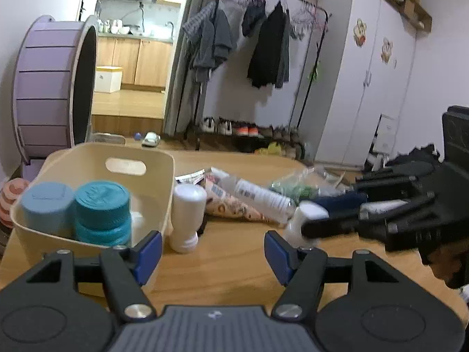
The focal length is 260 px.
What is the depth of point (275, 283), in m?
0.253
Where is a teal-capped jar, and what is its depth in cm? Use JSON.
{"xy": [102, 213], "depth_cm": 16.4}
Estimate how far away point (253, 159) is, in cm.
58.9
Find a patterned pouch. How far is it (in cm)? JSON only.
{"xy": [234, 204], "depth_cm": 33.7}
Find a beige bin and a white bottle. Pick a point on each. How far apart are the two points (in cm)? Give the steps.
Beige bin: pixel (161, 178), depth ≈ 33.2 cm
White bottle: pixel (187, 216), depth ≈ 25.2 cm
Offset in the image plane ≈ 5.5 cm
Depth offset = 33.2 - 25.2 = 8.0 cm
Distance = sqrt(offset in the image plane^2 + depth offset^2) = sqrt(5.5^2 + 8.0^2) = 9.7 cm
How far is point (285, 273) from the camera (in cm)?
11.0
